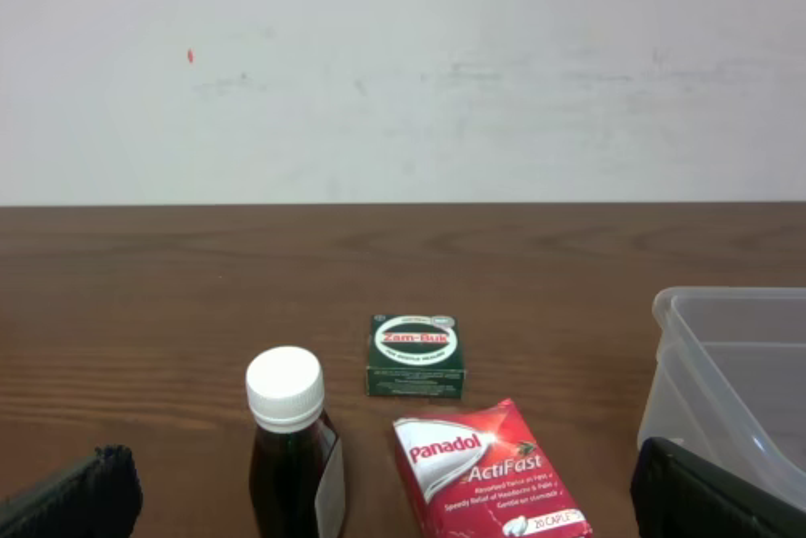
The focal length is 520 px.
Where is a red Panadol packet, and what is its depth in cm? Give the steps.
Location: (503, 524)
Opposite edges: (415, 507), (560, 481)
Size in pixels = sqrt((560 - 415)**2 + (507 - 481)**2) = 147 px
Real size ~ 6.9 cm
Distance = focal length * real size / size in pixels = 520 * 6.9 / 147 = 24.4 cm
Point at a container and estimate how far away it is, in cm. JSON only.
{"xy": [766, 389], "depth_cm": 27.9}
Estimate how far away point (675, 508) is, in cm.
8.2
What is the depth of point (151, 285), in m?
0.475
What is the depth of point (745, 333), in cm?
25.9
